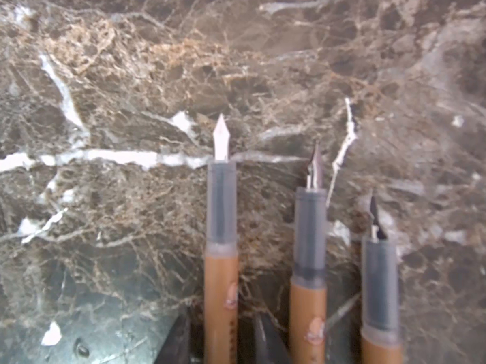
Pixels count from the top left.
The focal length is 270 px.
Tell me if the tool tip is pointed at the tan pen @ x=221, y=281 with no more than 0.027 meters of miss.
Yes
